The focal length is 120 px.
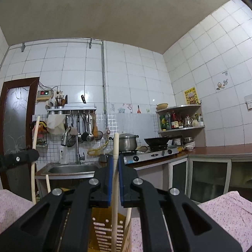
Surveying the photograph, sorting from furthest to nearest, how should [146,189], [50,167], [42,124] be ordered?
[42,124], [50,167], [146,189]

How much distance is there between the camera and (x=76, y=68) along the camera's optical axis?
144.0 cm

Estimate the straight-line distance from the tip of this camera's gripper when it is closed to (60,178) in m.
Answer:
0.783

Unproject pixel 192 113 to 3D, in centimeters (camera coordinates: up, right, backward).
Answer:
(19.3, 105.5, -166.5)

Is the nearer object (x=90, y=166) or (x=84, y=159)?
(x=90, y=166)

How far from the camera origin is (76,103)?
1376 mm

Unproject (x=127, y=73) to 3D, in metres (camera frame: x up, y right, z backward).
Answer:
(0.824, 0.035, -1.757)

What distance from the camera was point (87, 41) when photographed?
1.564 m

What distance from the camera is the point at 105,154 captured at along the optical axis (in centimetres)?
137.7

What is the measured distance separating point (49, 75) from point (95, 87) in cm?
68.3

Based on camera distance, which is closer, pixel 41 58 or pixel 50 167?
pixel 50 167

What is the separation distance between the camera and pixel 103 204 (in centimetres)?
6.2

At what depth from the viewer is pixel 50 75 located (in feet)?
4.179

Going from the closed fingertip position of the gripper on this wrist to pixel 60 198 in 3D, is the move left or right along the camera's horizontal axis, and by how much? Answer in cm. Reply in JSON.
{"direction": "left", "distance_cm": 2.8}

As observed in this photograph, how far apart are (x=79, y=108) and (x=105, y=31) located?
1.392 meters

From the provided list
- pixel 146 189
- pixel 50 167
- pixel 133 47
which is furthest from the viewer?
pixel 133 47

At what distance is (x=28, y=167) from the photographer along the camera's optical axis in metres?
1.029

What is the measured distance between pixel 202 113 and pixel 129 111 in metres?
1.146

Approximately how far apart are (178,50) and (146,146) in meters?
1.875

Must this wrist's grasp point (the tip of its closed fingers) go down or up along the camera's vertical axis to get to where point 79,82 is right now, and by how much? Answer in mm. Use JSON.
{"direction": "up", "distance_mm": 620}

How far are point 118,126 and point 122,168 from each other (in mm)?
1466

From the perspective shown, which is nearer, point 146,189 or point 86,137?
point 146,189

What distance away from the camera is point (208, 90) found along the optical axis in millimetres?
1418

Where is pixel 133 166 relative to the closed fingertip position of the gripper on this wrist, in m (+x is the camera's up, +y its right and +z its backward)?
(-0.299, 0.081, -0.822)

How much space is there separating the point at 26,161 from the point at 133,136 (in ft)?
3.538

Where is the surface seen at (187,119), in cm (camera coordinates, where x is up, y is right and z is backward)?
(9.0, 89.4, -158.0)

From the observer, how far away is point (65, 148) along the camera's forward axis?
47.21 inches
